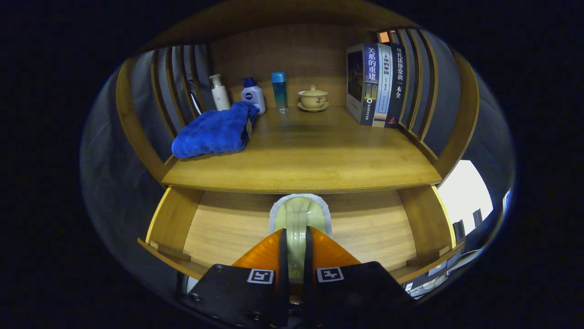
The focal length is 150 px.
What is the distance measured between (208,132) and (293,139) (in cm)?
16.4

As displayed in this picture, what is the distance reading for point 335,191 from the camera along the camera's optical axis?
0.635 feet

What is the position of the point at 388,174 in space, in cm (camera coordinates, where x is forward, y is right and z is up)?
(19.9, 14.1, -0.7)

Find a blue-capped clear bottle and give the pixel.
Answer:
(279, 91)

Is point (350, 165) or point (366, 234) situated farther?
point (366, 234)

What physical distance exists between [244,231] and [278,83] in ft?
1.372

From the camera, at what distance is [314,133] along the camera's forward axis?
302mm

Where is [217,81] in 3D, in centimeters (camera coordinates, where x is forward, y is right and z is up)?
(32.7, -23.9, 31.0)

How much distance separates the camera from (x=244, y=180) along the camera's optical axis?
0.213 meters

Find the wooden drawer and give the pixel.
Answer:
(214, 228)

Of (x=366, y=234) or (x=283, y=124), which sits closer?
(x=366, y=234)

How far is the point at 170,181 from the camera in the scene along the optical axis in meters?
0.221

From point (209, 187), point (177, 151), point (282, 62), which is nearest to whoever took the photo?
point (209, 187)

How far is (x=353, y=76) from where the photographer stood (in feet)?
0.977

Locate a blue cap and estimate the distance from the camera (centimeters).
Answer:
[249, 82], 33.3 centimeters

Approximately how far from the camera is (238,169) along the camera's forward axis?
23.2cm

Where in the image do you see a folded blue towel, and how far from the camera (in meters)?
[214, 131], 0.230 meters

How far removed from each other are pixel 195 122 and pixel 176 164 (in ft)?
0.395

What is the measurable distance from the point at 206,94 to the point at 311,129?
0.358 m

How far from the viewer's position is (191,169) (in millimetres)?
242

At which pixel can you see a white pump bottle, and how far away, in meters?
(220, 92), 0.351 meters

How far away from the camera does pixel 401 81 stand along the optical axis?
20.6cm

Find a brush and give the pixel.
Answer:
[299, 212]
